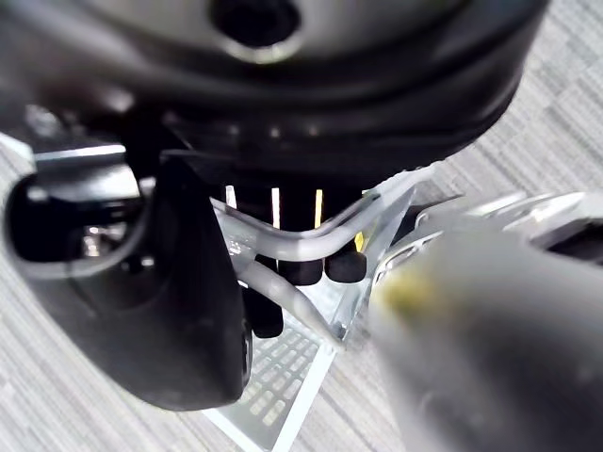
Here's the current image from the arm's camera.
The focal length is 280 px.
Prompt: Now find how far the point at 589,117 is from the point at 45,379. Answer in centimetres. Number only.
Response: 174.6

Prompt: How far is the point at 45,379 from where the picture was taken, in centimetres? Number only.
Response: 101.5

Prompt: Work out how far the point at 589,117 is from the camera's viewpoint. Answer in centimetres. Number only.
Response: 54.2

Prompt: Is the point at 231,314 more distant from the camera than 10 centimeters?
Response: No

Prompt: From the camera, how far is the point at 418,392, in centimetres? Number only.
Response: 14.1

